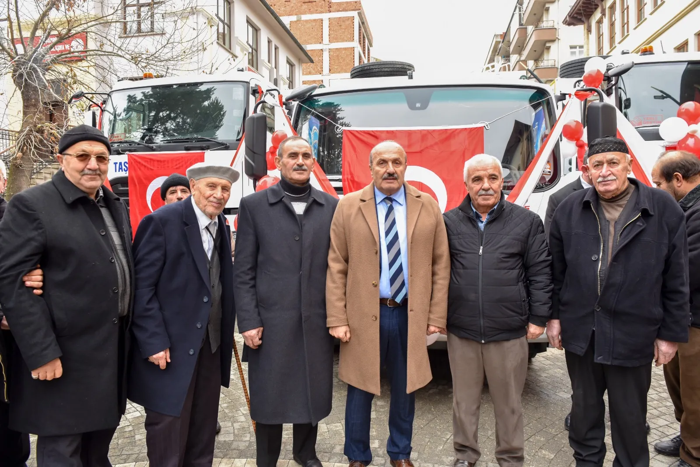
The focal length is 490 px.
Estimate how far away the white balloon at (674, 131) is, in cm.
449.2
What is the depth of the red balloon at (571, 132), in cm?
423.8
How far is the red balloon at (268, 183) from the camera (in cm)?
441.0
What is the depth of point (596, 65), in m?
5.04
